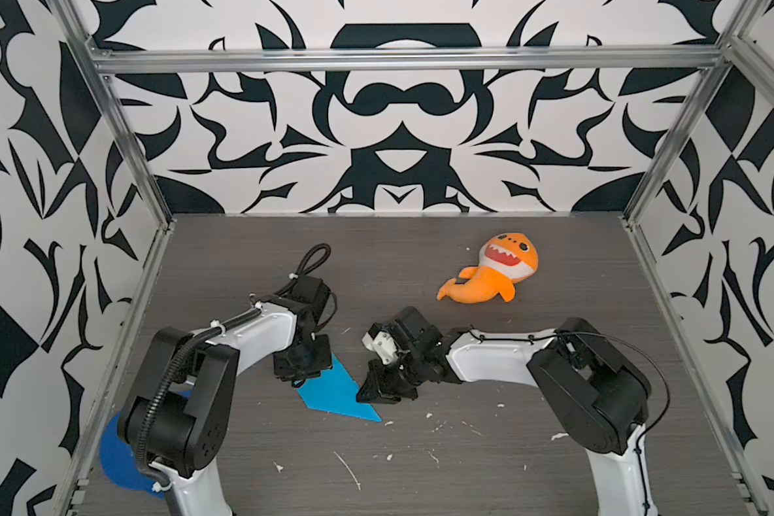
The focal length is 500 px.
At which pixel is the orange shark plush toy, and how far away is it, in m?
(504, 259), 1.048 m
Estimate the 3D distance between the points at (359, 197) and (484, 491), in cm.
73.3
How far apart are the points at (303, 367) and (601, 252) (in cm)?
79.6
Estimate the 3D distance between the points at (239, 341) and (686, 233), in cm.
100.4
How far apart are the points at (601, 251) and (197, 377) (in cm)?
103.0
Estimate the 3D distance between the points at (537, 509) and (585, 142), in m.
0.786
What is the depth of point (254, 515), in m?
0.821
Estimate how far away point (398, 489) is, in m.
0.836
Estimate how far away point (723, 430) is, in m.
0.952
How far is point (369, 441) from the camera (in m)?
0.885
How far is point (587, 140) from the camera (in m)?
1.136
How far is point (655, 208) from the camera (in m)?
1.222
